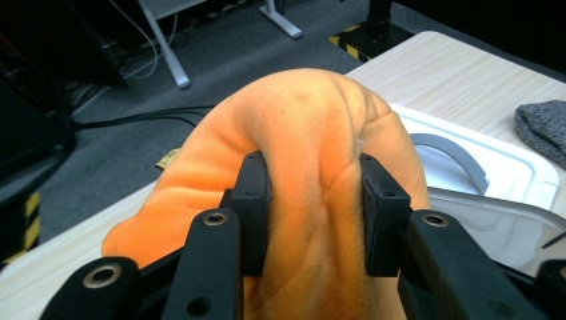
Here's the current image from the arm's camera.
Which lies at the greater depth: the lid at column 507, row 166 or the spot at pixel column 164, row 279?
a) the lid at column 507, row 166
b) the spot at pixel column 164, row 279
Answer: a) the lid at column 507, row 166
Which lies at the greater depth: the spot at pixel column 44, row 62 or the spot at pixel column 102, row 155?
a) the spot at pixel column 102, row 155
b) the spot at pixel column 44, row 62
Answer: b) the spot at pixel column 44, row 62
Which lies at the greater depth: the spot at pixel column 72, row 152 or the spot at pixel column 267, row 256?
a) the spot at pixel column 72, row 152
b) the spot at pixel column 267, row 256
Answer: a) the spot at pixel column 72, row 152
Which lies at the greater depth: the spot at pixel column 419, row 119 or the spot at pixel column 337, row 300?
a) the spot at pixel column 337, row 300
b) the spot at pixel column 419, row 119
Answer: b) the spot at pixel column 419, row 119
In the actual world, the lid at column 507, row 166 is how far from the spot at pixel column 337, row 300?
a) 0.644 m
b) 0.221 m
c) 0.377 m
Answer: c) 0.377 m
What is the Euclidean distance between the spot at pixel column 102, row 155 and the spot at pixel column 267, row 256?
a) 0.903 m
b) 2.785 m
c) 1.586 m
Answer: c) 1.586 m
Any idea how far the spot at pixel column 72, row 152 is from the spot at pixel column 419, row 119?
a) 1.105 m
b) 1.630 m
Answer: b) 1.630 m
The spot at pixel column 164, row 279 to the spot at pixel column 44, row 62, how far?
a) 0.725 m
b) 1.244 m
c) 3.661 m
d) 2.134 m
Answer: d) 2.134 m
